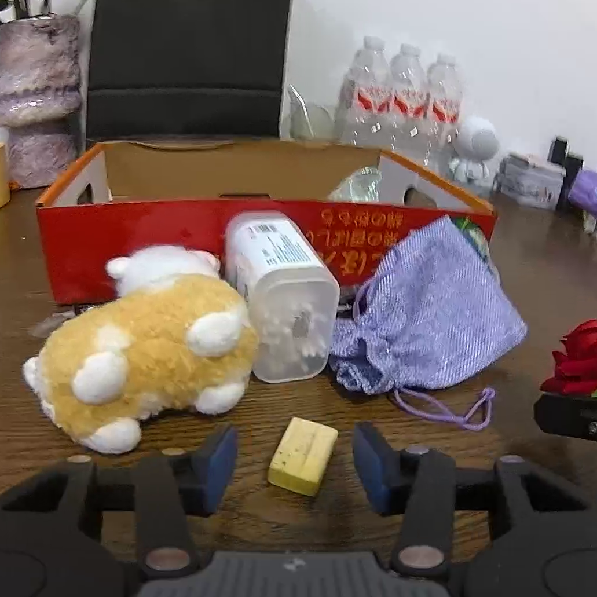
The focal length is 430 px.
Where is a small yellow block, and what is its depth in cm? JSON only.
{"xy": [303, 455], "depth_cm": 17.2}
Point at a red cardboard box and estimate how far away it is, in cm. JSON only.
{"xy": [183, 228], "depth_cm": 25.3}
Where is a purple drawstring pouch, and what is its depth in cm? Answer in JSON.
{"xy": [426, 315], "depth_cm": 25.4}
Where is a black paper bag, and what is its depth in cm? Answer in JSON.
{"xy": [189, 48], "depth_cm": 44.5}
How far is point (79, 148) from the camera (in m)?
0.557
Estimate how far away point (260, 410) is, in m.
0.210
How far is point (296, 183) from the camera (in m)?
0.485
